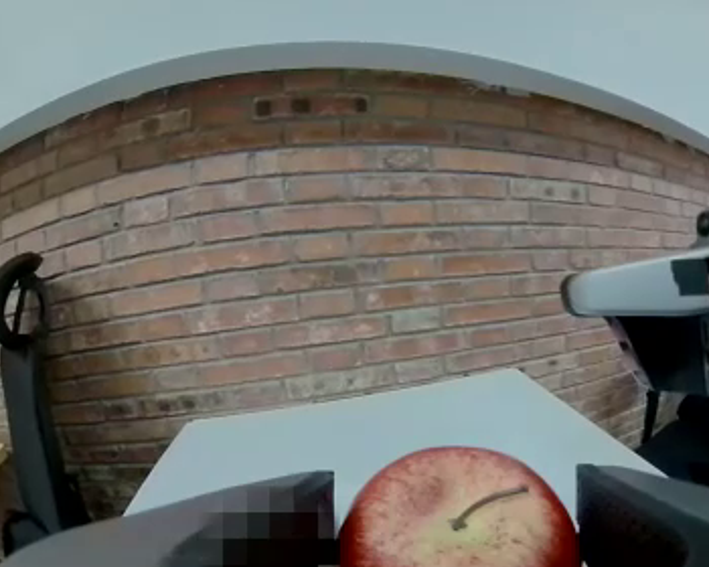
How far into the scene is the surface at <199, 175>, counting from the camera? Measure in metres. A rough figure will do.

0.61 m

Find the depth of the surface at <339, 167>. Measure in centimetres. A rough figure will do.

62 cm

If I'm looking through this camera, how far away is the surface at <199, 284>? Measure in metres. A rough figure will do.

0.63 m

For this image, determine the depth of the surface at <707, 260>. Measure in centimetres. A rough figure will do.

9 cm

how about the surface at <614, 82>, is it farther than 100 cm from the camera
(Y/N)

N

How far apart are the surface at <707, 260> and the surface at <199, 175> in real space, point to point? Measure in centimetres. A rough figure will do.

73 cm

